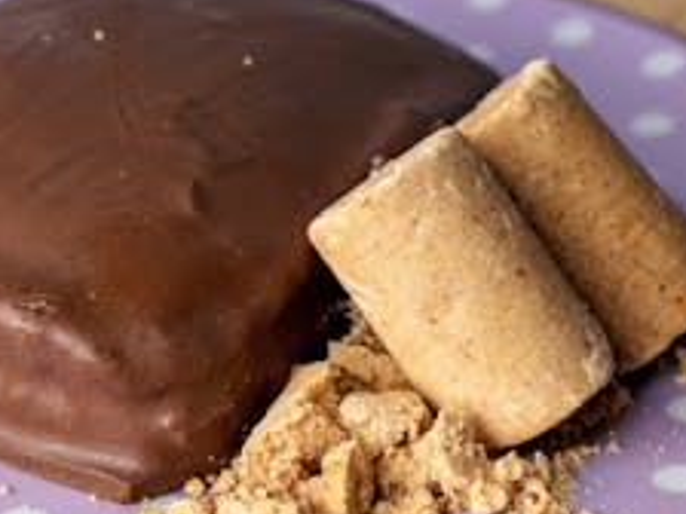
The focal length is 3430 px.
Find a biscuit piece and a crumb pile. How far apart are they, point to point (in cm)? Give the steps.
Biscuit piece: at (463, 292), depth: about 36.2 cm
Crumb pile: at (365, 463), depth: about 35.8 cm
Difference across the image: about 2.1 cm
Depth difference = 36.2 - 35.8 = 0.4 cm
Distance = sqrt(difference across the image^2 + depth difference^2) = sqrt(2.1^2 + 0.4^2) = 2.1 cm
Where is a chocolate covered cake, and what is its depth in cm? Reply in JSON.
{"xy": [90, 212], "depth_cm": 36.9}
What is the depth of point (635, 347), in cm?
37.4
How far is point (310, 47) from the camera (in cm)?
39.9
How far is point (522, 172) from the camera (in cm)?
37.2
